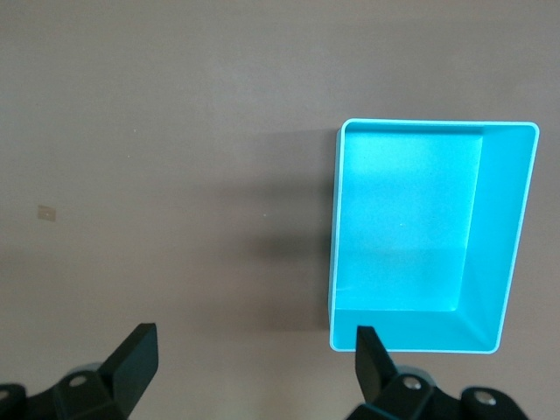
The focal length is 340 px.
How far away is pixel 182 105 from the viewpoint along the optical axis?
504mm

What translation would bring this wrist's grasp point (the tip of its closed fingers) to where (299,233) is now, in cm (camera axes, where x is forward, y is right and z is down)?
(38.2, 3.9, -2.5)

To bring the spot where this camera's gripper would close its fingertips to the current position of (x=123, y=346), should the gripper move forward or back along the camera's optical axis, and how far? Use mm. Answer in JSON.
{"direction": "back", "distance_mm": 36}

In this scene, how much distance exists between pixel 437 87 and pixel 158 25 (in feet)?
1.356

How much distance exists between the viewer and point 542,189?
0.525 metres

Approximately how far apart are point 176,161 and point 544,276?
2.063 feet

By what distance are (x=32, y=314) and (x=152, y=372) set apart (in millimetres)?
594

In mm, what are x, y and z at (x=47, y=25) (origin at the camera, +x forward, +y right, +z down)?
(481, -336, -266)

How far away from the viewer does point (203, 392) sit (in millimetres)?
617

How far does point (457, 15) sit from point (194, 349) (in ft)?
2.194

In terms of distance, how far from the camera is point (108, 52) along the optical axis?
0.488m

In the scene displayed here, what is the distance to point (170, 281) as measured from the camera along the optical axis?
568mm

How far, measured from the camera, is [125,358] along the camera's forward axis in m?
0.120

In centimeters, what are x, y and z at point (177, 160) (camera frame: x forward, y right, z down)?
(52.2, -16.2, -7.8)

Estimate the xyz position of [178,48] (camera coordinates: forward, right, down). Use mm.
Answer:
(486, -149, -235)

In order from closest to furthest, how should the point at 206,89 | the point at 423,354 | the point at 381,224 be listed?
1. the point at 206,89
2. the point at 381,224
3. the point at 423,354

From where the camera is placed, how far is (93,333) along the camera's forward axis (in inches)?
23.33

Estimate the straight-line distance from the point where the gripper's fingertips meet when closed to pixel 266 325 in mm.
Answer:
443

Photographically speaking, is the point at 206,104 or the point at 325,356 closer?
the point at 206,104

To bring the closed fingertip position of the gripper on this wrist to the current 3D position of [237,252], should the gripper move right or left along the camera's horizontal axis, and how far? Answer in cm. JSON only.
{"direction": "left", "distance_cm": 6.2}

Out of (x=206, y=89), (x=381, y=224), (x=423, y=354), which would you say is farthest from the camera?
(x=423, y=354)

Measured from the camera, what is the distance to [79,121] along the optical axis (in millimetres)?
511

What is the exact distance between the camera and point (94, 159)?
524 millimetres

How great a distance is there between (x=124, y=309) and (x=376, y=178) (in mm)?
476

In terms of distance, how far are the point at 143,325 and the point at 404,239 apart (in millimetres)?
476

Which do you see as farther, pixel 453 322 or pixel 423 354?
pixel 423 354
